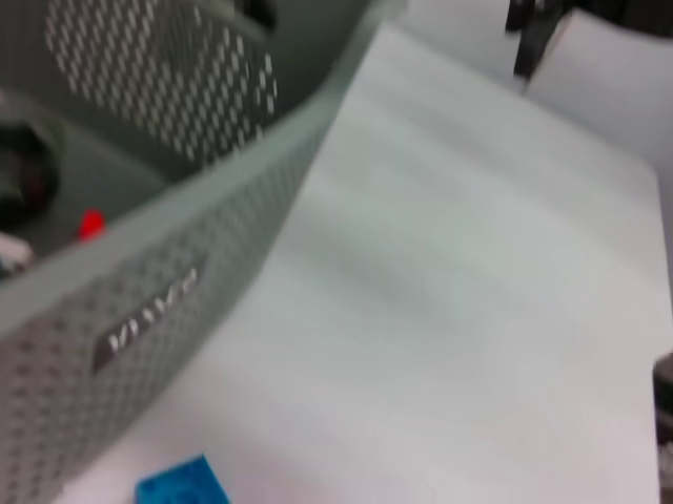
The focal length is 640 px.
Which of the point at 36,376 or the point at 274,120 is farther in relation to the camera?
the point at 274,120

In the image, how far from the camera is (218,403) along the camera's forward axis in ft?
1.037

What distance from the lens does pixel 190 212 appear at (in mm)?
177

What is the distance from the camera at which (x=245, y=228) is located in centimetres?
26.7

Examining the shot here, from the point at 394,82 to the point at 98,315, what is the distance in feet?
1.872

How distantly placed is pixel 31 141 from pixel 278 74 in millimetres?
146

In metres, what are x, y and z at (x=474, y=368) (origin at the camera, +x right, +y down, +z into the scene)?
(0.091, 0.071, 0.406)

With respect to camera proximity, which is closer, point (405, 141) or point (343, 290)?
point (343, 290)

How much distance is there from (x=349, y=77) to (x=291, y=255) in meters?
0.178

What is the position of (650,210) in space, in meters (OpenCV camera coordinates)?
(0.345, -0.049, 0.696)

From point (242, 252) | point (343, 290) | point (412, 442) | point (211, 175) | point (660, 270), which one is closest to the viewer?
point (211, 175)

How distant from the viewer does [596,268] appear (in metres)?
0.563

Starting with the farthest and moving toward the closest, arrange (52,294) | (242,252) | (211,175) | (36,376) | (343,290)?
(343,290), (242,252), (211,175), (36,376), (52,294)

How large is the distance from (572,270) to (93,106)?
395 mm

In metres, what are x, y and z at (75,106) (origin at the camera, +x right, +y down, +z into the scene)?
(-0.166, -0.098, 0.423)

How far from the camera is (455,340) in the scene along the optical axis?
41.9 cm

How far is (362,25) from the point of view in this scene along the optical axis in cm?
25.2

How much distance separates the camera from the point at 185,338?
28.0 cm

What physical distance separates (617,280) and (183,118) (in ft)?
1.283

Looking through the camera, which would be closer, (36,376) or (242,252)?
(36,376)

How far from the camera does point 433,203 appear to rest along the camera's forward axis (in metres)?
0.538

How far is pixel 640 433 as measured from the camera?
1.383 feet

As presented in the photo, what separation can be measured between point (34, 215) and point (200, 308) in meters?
0.144
